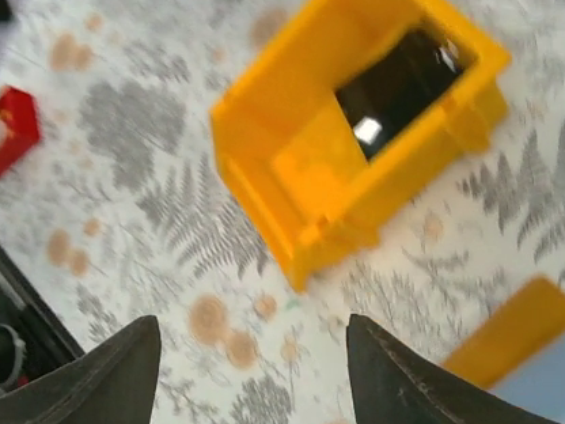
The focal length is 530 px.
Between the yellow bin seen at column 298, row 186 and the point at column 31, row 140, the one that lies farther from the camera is the point at column 31, row 140.
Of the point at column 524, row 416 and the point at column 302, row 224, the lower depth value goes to the point at column 524, row 416.
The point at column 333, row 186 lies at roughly 38.4 cm from the camera.
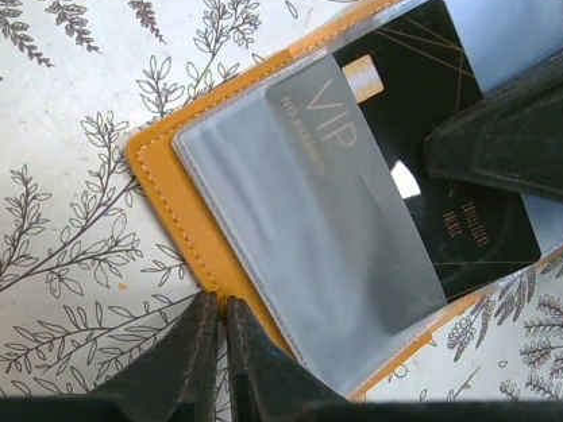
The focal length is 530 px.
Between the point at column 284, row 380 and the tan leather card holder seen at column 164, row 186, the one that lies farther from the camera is the tan leather card holder seen at column 164, row 186.
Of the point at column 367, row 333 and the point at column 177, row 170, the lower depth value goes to the point at column 177, row 170.
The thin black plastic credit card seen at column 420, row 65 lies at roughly 16.0 cm from the camera.
